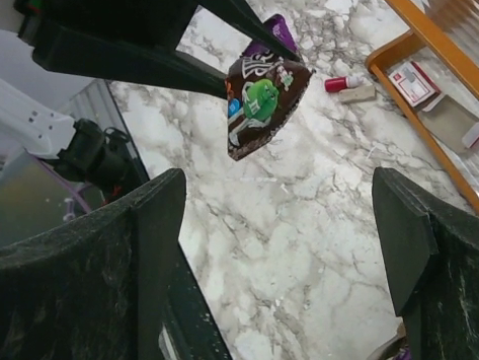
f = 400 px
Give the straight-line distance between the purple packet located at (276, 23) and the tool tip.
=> 14.6 centimeters
